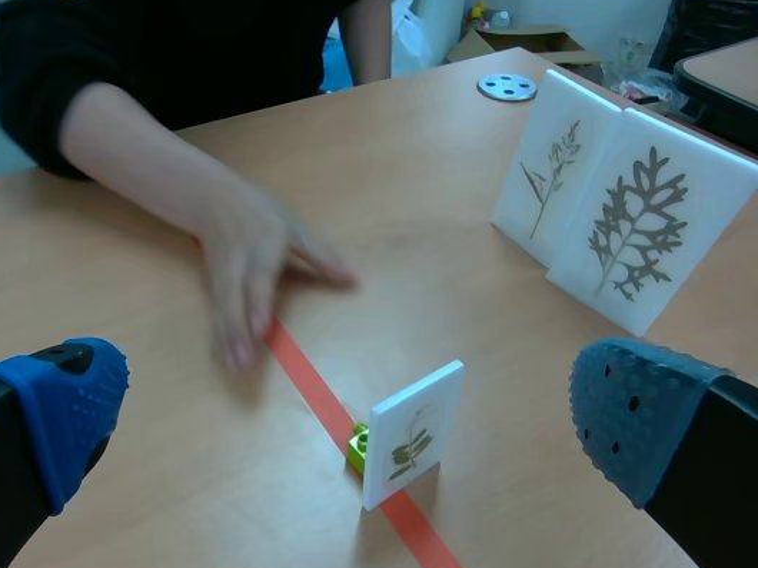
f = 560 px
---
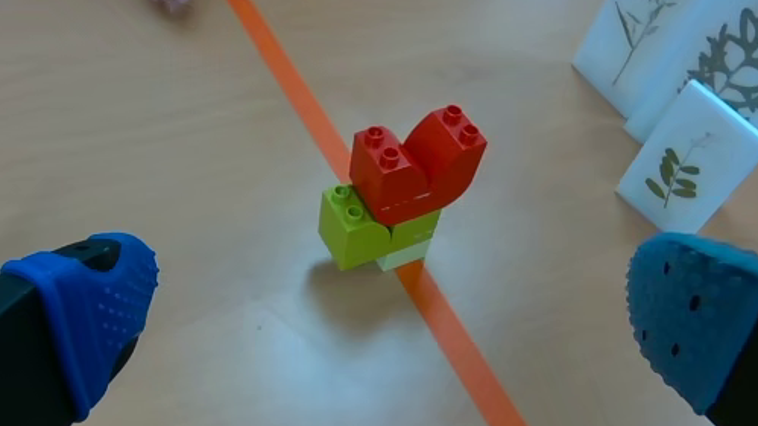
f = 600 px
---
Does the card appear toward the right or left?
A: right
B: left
A
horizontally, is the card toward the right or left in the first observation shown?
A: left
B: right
B
